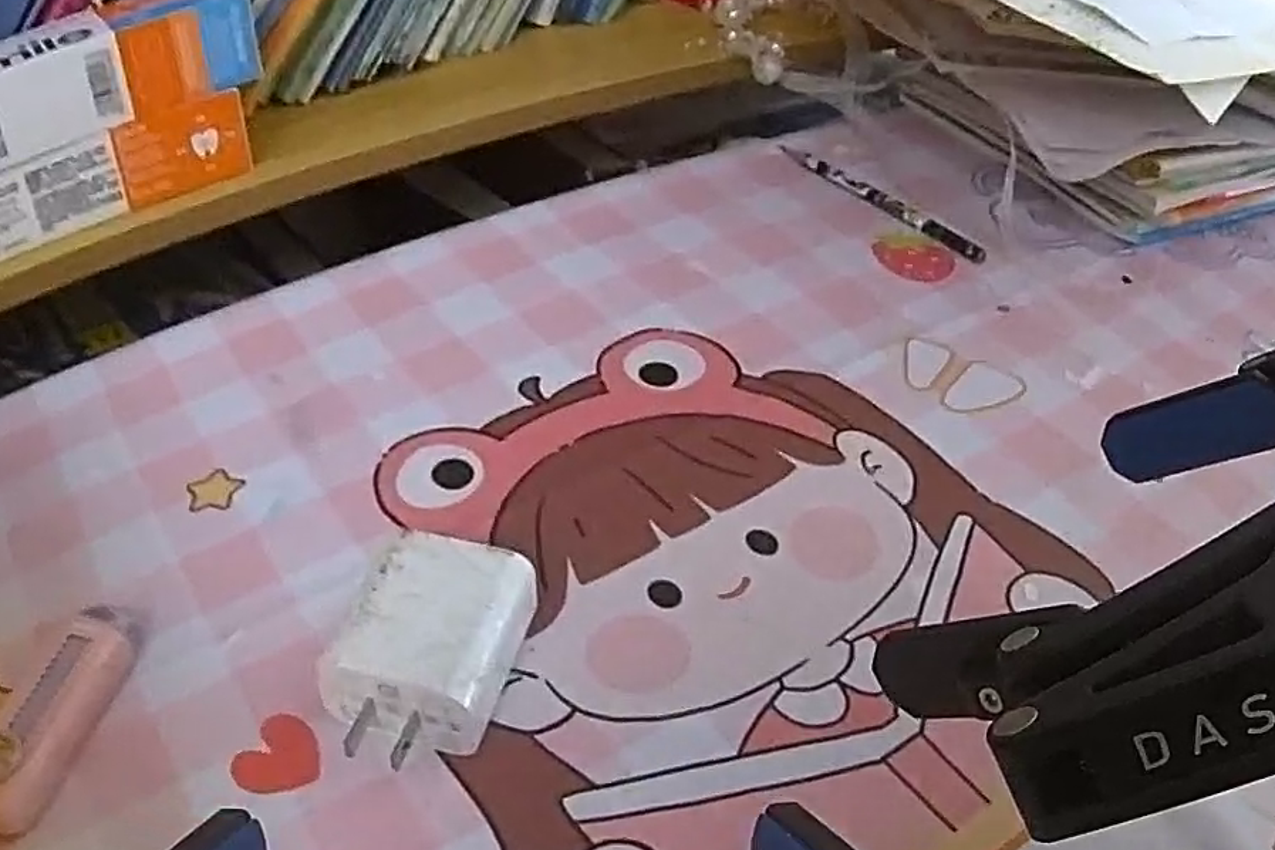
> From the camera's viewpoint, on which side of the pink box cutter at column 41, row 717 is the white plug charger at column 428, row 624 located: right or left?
right
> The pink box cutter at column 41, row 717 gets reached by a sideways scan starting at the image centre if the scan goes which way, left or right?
left
